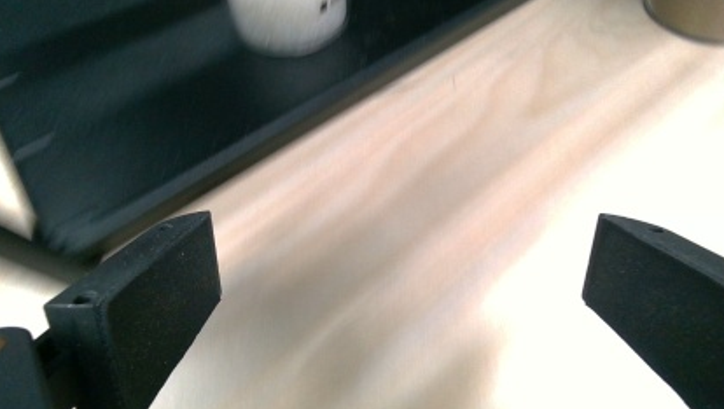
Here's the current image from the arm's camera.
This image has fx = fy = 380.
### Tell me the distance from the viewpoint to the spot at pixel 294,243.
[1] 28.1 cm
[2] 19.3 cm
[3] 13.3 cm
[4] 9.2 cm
2

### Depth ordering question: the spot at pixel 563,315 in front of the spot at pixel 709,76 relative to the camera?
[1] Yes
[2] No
1

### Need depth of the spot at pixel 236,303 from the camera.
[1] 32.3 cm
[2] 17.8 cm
2

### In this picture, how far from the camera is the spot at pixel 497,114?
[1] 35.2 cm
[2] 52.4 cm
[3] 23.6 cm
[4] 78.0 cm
3

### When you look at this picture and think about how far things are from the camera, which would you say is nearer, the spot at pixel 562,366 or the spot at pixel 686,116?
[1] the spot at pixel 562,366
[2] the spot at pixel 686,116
1

